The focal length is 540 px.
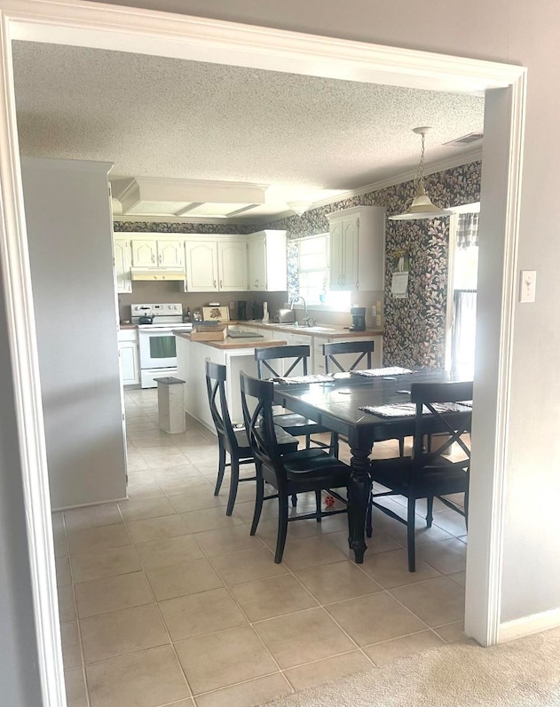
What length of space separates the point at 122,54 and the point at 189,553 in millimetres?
2506

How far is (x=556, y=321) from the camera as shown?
208 cm

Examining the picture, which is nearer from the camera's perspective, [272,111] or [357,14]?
[357,14]

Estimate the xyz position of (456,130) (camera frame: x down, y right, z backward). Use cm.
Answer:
(-153, 121, -371)

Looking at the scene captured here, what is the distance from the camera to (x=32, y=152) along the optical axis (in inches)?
167

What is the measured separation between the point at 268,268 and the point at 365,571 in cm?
553

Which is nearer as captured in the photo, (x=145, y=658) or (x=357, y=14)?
(x=357, y=14)

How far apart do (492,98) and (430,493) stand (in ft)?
6.01

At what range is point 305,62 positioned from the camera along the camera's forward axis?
1.63m

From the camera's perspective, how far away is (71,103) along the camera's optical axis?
3.09 m

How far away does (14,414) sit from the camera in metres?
1.40

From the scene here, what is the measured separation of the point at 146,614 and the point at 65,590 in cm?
50

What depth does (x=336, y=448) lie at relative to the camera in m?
3.83

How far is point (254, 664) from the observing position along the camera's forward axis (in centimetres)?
209

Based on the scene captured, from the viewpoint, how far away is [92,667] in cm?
209

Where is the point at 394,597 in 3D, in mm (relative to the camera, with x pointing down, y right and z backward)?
(1137, 535, -2515)

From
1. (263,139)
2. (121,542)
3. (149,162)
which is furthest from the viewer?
(149,162)

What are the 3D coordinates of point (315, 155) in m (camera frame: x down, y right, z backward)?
(-1.60, 0.29, -4.38)

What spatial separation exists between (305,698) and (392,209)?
4502 millimetres

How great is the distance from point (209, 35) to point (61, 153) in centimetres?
326

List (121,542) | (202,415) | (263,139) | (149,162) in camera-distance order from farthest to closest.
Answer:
(202,415) > (149,162) > (263,139) > (121,542)

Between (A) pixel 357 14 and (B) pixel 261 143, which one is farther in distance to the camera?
(B) pixel 261 143

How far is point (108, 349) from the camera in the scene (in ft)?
11.7
